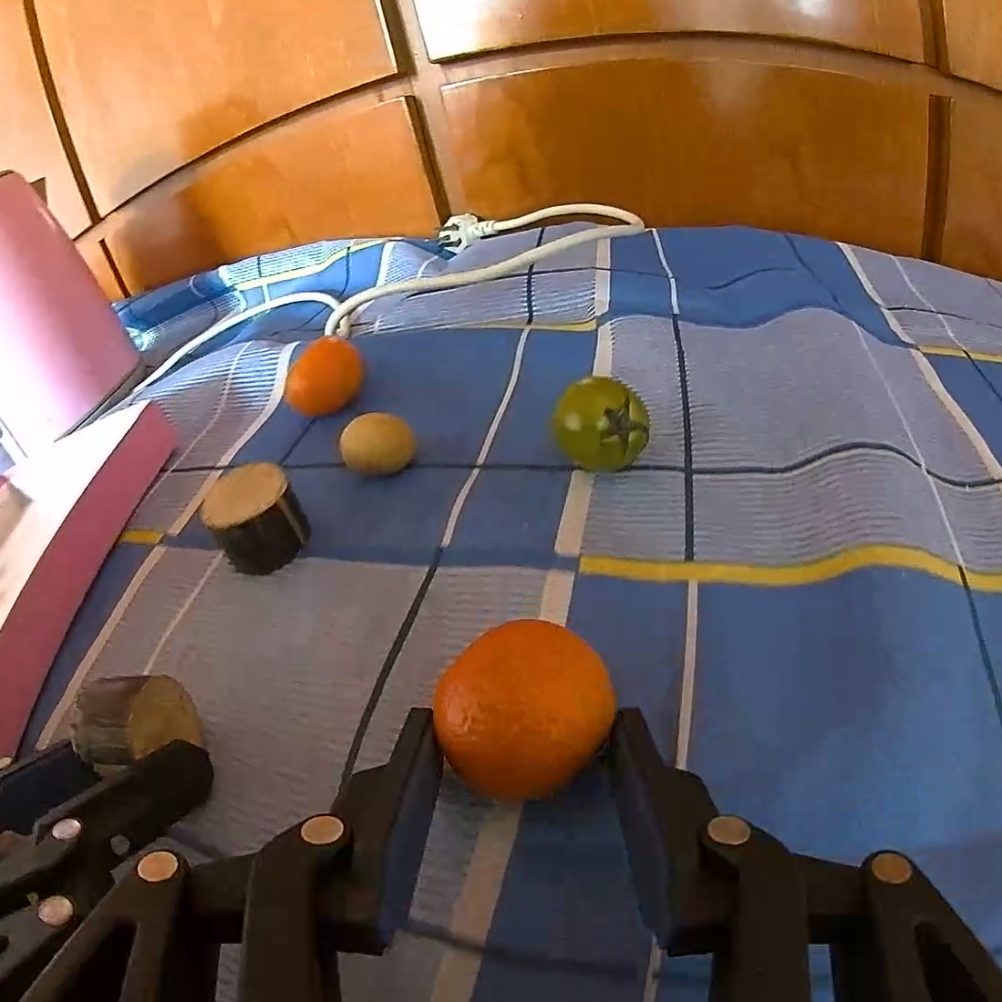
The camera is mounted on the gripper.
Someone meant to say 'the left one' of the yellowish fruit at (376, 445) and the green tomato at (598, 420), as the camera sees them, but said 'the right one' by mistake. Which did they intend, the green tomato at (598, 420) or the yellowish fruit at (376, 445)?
the yellowish fruit
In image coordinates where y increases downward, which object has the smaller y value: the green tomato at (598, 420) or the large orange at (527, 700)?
the green tomato
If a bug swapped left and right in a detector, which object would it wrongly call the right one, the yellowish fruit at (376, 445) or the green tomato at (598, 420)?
the yellowish fruit
